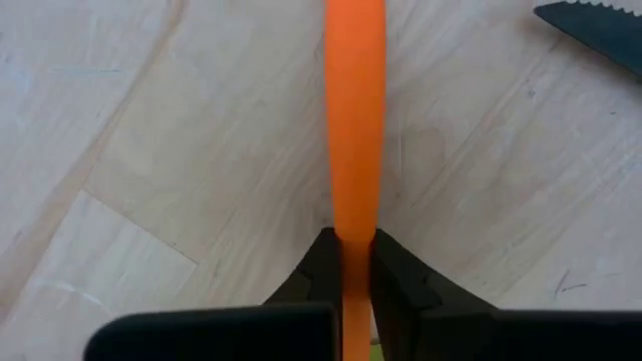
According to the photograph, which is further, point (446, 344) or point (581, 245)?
point (581, 245)

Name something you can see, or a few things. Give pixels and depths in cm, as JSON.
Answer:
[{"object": "orange spatula", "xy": [356, 131], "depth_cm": 8.2}]

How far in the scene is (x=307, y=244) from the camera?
10.1cm

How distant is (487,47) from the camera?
0.277ft

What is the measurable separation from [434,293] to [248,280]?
64mm

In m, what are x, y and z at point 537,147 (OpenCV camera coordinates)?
(0.060, -0.010, 0.090)

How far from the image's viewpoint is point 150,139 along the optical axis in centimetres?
9.6

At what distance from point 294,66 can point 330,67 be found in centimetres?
1.2

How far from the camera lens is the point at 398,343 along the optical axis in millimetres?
68

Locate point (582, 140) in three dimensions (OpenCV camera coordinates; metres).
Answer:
(0.072, -0.012, 0.089)

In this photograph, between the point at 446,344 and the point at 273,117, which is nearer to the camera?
the point at 446,344

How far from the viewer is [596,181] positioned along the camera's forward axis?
0.091 m

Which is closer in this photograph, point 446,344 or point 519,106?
point 446,344

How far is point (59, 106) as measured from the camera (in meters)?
0.095

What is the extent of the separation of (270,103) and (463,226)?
0.067 meters

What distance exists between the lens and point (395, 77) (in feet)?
0.288

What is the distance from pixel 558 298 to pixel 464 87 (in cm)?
7.3

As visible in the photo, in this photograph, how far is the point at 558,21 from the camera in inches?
3.21
